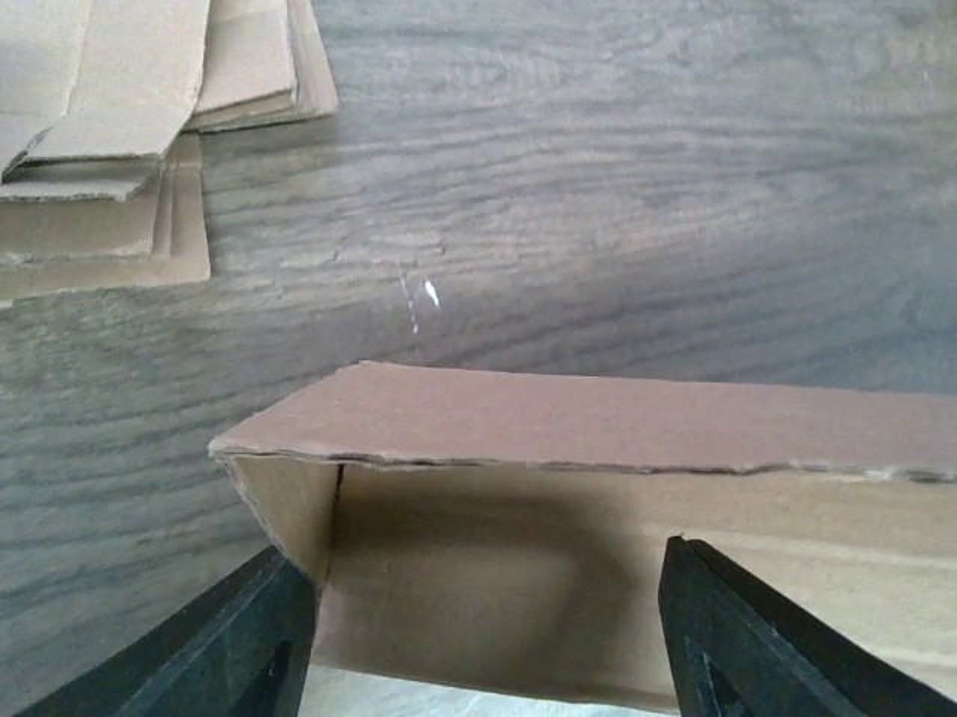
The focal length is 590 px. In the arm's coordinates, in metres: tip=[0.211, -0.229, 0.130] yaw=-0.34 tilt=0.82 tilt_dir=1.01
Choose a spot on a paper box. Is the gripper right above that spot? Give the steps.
Paper box: at (459, 559)
Going straight down, the gripper lands at: (463, 578)
Gap right in the image ≈ -0.001 m
Gap up in the image ≈ 0.003 m
Image right, in the arm's axes = (cos(yaw), sin(yaw)) = (cos(-0.34), sin(-0.34)) = (0.943, -0.333)
Image up, in the arm's axes = (-sin(yaw), cos(yaw)) = (0.333, 0.943)
Move = gap right × image right + gap up × image up = -0.001 × (0.943, -0.333) + 0.003 × (0.333, 0.943) = (0.000, 0.003) m
New position = tip + move = (0.211, -0.229) + (0.000, 0.003) = (0.211, -0.226) m
Length of the move = √(0.000² + 0.003²) = 0.003 m
Lined up (within 0.02 m)? 0.003 < 0.02, so yes
